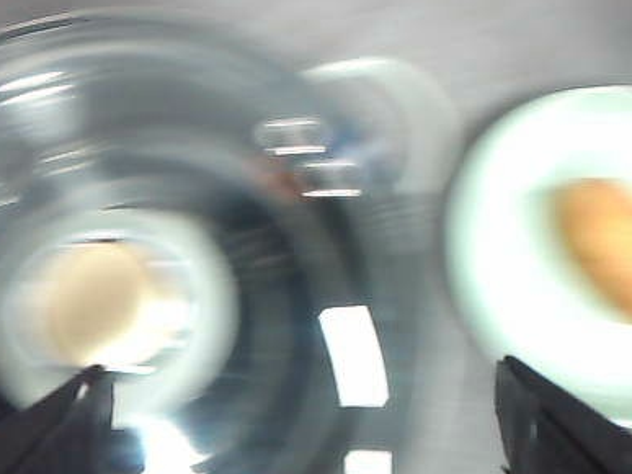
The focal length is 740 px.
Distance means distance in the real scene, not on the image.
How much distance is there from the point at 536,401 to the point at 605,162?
408 mm

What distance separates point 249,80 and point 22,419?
0.214 m

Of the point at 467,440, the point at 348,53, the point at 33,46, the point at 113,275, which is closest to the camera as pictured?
the point at 113,275

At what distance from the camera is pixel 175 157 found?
0.373 meters

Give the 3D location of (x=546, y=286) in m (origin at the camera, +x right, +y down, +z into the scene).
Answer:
(0.141, 0.030, 0.456)

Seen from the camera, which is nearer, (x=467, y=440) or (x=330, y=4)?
(x=467, y=440)

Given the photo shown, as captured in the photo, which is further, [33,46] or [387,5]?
[387,5]

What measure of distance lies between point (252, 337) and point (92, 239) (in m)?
0.174

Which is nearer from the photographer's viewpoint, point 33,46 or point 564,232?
point 33,46

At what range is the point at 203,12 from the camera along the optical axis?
459 mm

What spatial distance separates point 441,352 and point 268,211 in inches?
5.47

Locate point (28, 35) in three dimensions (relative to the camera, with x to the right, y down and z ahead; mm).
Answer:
(-111, -78, 285)

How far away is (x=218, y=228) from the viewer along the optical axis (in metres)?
0.386

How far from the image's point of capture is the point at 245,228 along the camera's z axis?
0.386m

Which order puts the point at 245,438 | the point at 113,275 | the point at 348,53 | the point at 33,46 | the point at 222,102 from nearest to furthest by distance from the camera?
the point at 113,275, the point at 33,46, the point at 222,102, the point at 245,438, the point at 348,53

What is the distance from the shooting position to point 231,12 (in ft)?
1.515

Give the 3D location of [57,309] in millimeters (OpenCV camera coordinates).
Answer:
(-75, 21, 219)

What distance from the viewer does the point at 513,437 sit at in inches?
4.62

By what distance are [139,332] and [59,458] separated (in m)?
0.120

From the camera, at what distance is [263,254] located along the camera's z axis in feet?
1.271

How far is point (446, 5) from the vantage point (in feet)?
1.596

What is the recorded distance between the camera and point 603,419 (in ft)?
0.344

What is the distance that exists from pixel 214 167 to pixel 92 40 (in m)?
0.101
